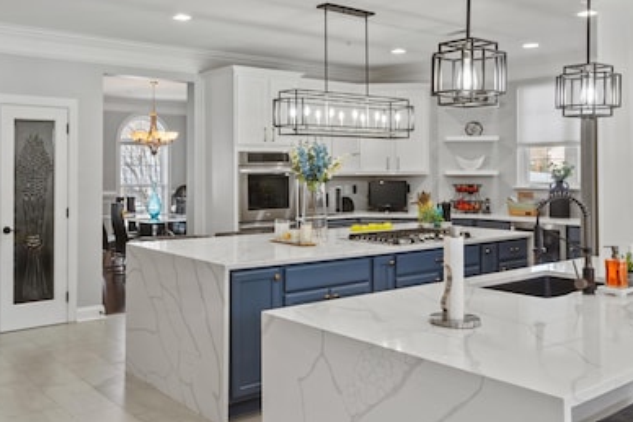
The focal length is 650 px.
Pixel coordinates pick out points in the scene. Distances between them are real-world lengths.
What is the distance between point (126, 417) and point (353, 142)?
4.80 meters

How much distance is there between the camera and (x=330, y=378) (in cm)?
208

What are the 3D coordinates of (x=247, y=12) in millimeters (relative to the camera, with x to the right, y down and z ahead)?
(-548, -1570, 5017)

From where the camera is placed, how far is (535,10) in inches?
208

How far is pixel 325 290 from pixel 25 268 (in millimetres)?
3071

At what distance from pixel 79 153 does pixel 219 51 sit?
1.79m

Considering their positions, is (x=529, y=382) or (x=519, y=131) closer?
(x=529, y=382)

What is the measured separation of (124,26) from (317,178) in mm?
2346

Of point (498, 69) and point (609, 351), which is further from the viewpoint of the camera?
point (498, 69)

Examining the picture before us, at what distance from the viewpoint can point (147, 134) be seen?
9.78 metres

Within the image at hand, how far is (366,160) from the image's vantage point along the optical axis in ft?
25.7

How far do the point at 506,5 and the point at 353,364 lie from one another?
156 inches

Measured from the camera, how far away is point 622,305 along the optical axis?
101 inches

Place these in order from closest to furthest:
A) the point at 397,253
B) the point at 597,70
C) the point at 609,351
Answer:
the point at 609,351 → the point at 597,70 → the point at 397,253

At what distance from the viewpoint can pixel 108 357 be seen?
4.77m

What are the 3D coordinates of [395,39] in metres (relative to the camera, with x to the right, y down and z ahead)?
(0.76, -1.67, 6.31)

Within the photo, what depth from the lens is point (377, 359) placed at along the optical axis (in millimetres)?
1936

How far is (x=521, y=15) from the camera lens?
17.8ft

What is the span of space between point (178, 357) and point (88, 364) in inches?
43.9

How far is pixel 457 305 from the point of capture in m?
2.16

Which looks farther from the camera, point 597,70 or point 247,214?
point 247,214

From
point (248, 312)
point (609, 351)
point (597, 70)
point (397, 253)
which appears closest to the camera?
point (609, 351)

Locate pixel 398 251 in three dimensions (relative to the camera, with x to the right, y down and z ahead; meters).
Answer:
(0.55, 0.27, 4.45)
